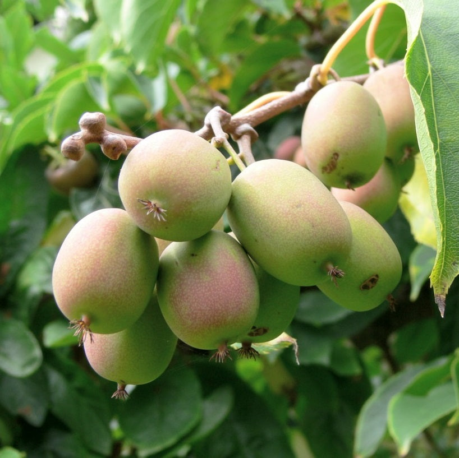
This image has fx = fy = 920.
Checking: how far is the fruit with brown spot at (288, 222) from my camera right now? 20.6 centimetres
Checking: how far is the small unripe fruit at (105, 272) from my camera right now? 20.1 centimetres
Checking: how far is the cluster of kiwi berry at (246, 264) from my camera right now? 20.9 centimetres
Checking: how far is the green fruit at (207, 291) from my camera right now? 20.2 centimetres
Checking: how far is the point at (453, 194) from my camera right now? 19.8 centimetres
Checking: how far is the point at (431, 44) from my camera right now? 21.3 centimetres
